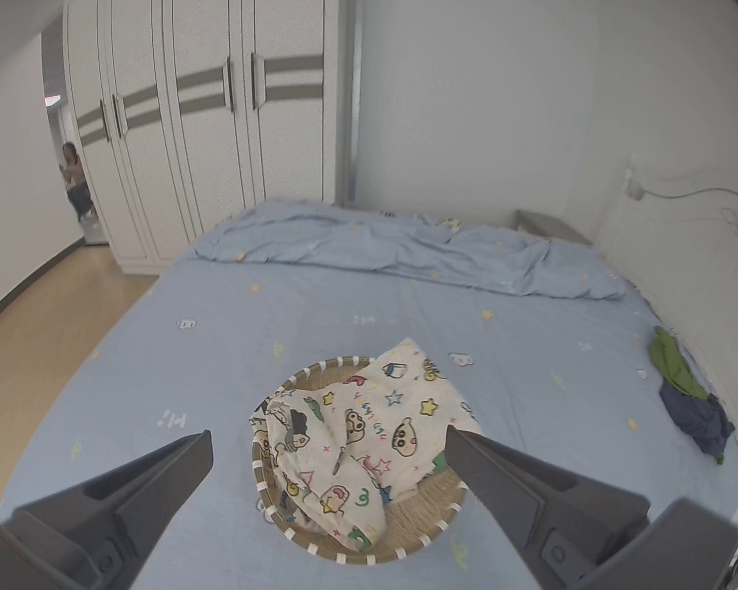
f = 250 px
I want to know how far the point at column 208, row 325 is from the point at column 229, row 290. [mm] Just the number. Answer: 137
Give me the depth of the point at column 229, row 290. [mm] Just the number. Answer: 614
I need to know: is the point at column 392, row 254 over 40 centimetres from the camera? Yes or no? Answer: Yes
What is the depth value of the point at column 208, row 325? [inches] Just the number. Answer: 19.9
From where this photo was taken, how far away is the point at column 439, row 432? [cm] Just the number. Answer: 30.4
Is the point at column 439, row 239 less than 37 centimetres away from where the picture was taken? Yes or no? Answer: No
